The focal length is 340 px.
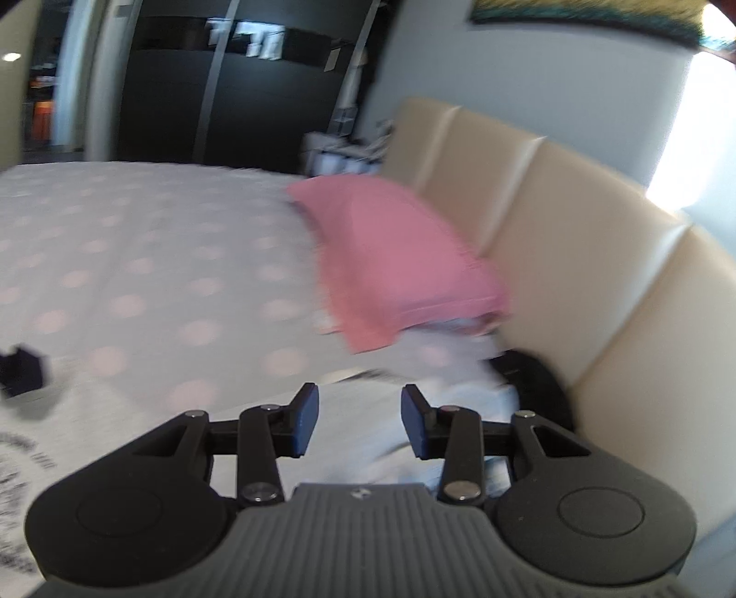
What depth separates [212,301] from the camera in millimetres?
652

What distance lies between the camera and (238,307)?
0.666 metres

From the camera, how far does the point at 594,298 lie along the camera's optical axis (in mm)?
580

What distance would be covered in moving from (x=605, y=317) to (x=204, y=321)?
0.774 metres

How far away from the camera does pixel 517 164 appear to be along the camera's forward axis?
75.7cm

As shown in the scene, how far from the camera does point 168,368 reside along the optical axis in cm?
48.9

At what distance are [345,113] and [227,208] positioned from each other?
1.445m

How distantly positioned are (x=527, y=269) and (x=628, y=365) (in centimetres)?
33.6

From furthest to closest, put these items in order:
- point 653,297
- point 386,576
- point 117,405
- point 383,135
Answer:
point 383,135
point 653,297
point 117,405
point 386,576

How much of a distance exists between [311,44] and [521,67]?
5.388 ft

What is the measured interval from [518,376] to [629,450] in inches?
12.02

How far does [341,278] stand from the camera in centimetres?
79.7

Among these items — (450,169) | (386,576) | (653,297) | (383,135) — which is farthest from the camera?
(383,135)

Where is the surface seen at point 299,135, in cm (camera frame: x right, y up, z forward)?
(-44.9, 115.3, 207.7)

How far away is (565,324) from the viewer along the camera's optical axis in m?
0.646

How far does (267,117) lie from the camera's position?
76.79 inches

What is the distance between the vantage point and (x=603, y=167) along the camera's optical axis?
21.62 inches

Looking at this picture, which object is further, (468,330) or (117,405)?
(468,330)

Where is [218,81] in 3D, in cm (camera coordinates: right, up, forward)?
(-96.1, 147.4, 172.8)

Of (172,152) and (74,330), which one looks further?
(172,152)

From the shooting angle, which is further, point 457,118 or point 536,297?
point 457,118

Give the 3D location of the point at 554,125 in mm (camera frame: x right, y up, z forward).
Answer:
(485, 470, 701)

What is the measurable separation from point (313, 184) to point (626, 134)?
35.70 inches
